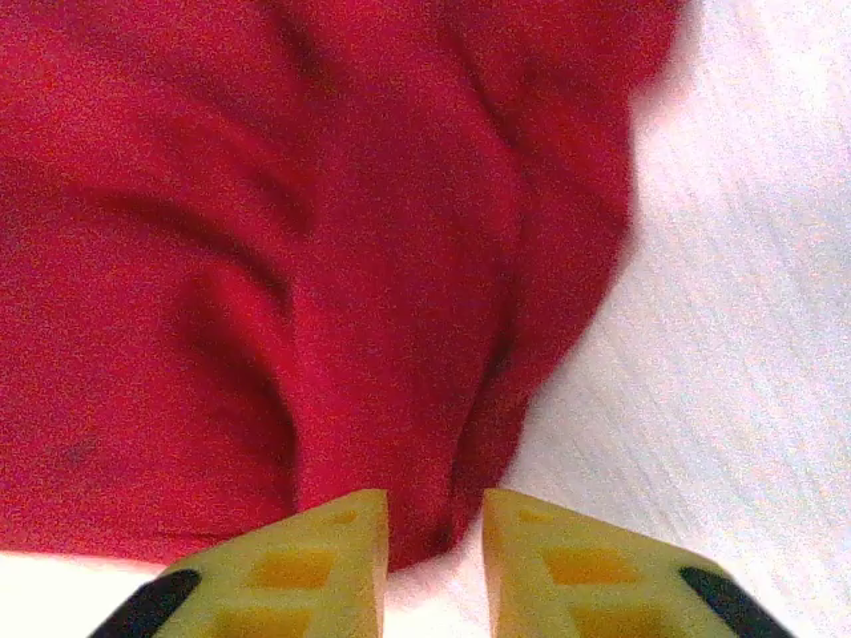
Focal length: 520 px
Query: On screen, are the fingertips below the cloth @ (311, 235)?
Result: Yes.
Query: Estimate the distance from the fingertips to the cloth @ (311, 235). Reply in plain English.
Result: The distance from the fingertips to the cloth is 10.9 centimeters.
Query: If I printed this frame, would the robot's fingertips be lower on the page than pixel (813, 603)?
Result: No.
